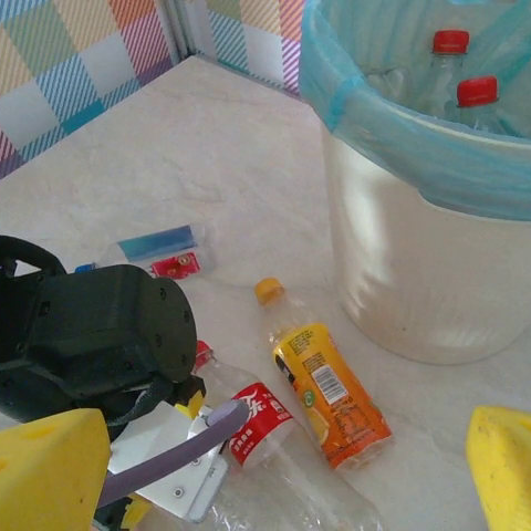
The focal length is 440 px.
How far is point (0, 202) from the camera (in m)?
0.643
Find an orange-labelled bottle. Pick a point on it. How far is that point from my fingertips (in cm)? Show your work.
Where the fingertips would meet: at (286, 431), depth ≈ 9.3 cm
Orange-labelled bottle: at (329, 392), depth ≈ 37.9 cm
Forward = object depth − fingertip depth = 37.9 − 9.3 = 28.6 cm
Right of the fingertips ≈ 4.2 cm
Down from the fingertips ≈ 7.4 cm
Total distance = √(forward² + right² + down²) = √(28.6² + 4.2² + 7.4²) = 29.8 cm
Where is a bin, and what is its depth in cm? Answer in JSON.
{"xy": [450, 254], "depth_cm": 27.6}
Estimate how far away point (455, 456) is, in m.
0.396
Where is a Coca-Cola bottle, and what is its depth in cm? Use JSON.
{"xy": [263, 425], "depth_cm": 36.6}
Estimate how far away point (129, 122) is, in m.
0.728
